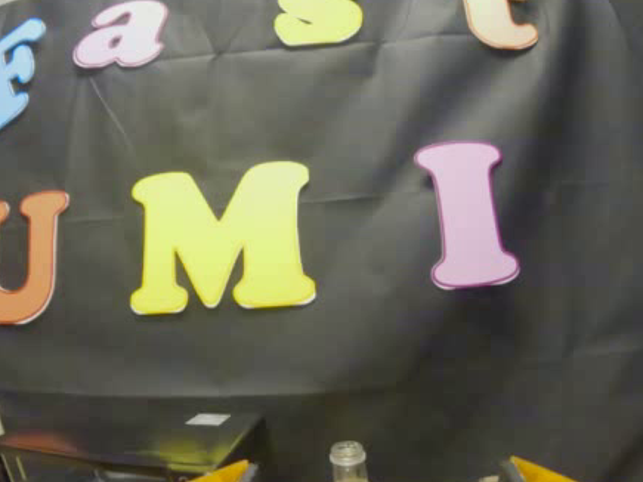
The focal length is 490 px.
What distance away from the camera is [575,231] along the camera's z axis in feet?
2.55

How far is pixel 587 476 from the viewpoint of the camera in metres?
0.68

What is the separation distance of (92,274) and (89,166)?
0.842 feet

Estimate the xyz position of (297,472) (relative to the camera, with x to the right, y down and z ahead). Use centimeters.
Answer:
(-5.2, 46.4, 75.2)

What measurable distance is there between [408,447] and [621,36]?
3.576 ft

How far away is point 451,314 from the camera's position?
0.78m

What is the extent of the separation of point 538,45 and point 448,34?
0.20m

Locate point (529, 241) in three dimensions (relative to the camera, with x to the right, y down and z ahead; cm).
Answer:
(37.1, -0.4, 78.9)

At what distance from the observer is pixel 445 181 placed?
32.83 inches

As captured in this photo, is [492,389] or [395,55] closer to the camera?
[492,389]

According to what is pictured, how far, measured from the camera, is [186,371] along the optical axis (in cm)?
81.2

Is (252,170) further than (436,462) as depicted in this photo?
Yes

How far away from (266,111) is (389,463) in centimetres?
78.7

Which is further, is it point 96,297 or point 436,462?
point 96,297

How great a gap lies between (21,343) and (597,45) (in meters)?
1.43

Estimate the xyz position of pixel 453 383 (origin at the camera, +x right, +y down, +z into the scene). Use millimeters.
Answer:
(224, 277, 757)

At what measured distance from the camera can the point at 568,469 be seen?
687 mm

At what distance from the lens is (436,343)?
77.6 centimetres

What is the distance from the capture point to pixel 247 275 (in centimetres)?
84.1

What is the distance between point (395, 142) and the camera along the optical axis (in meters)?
0.87

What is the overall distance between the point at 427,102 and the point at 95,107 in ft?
2.33
